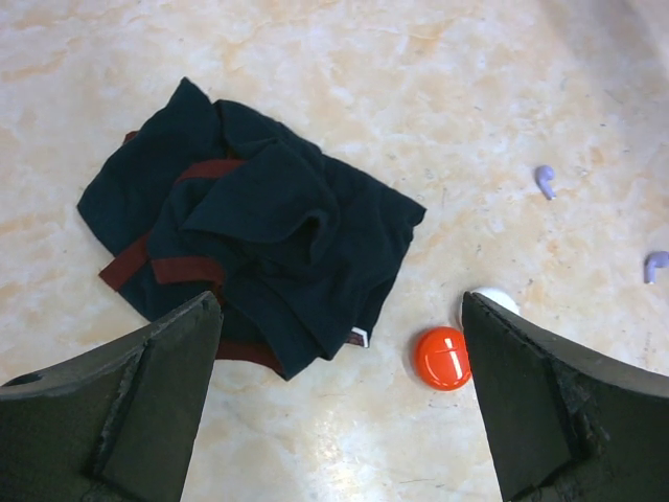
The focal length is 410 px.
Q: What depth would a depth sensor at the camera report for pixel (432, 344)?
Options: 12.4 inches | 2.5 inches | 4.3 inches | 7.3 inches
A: 12.4 inches
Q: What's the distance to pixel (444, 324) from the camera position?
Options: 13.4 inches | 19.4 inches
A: 13.4 inches
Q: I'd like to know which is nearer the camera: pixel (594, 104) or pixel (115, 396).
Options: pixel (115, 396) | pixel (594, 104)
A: pixel (115, 396)
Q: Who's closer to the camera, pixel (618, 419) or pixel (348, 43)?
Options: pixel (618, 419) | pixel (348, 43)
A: pixel (618, 419)
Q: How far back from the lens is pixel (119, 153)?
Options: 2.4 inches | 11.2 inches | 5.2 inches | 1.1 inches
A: 11.2 inches
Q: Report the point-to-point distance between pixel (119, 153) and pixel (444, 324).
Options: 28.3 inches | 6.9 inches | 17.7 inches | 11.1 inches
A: 11.1 inches
